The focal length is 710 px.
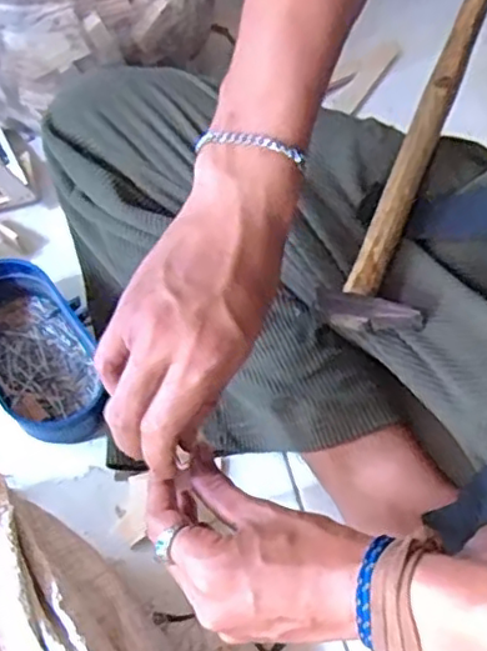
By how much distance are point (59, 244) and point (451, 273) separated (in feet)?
1.143

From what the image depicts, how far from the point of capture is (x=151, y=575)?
0.478 m

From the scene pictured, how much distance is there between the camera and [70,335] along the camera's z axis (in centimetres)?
57.5

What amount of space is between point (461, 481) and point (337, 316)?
138 millimetres

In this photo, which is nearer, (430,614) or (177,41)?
(430,614)

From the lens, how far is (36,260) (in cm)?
62.9

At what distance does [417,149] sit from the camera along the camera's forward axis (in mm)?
490

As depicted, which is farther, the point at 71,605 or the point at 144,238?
the point at 144,238

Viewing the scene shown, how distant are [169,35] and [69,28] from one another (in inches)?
3.22

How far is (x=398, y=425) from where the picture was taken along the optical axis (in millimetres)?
466

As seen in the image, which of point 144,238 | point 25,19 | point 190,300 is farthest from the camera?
point 25,19

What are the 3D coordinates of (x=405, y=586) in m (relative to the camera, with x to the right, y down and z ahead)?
(0.074, 0.119, 0.310)

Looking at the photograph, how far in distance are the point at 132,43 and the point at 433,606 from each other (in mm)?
478

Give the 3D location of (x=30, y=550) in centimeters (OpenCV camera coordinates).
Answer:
(-12.2, 12.9, 39.0)

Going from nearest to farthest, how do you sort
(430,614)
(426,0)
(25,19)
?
1. (430,614)
2. (25,19)
3. (426,0)

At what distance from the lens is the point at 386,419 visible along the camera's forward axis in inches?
18.46

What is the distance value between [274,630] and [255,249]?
193mm

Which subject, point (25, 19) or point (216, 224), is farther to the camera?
point (25, 19)

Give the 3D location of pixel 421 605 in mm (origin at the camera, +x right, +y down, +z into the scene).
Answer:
(80, 126, 304)

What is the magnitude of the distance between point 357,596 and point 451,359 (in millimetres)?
155

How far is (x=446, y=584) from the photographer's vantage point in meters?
0.299

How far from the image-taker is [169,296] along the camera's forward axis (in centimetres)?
35.3

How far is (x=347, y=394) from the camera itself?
47.8 cm
